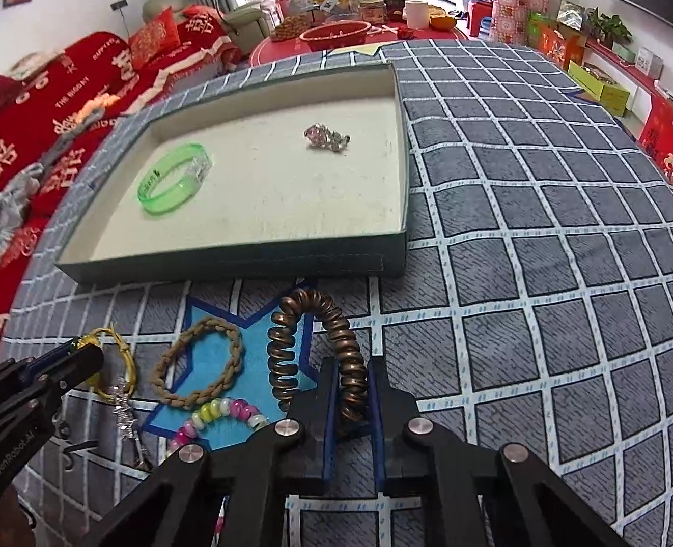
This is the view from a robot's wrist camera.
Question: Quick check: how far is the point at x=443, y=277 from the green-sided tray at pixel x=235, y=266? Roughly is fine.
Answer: 0.11 m.

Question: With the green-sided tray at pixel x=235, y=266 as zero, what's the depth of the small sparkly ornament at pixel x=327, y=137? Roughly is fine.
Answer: 0.06 m.

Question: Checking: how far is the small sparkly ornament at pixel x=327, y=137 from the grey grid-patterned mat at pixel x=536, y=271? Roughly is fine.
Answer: 0.17 m.

